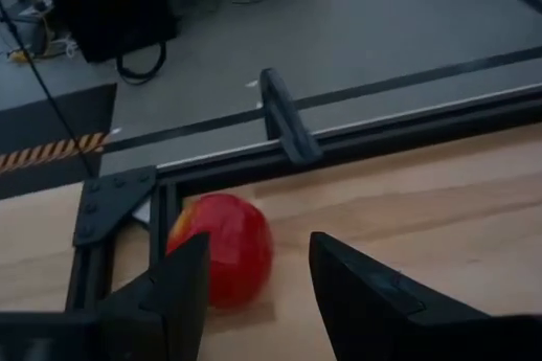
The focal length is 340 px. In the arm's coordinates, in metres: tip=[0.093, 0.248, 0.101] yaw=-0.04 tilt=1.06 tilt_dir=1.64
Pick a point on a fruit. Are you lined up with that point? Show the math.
Fruit: pixel (219, 215)
Spot straight below the gripper: (289, 348)
Offset right in the picture ≈ -0.030 m
Offset up in the picture ≈ 0.055 m
Picture right, in the arm's axes = (cos(yaw), sin(yaw)) = (cos(-0.04), sin(-0.04)) = (0.999, -0.040)
Picture up, in the arm's axes = (-sin(yaw), cos(yaw)) = (0.040, 0.999)
Move = offset right * picture right + offset up * picture up = -0.030 * (0.999, -0.040) + 0.055 * (0.040, 0.999) = (-0.028, 0.056) m
Goal = tip + move = (0.093, 0.248) + (-0.028, 0.056) = (0.065, 0.304) m
Length of the move = sqrt((-0.028)^2 + 0.056^2) = 0.063 m
Lined up (within 0.02 m)? 0.063 >= 0.02, so no
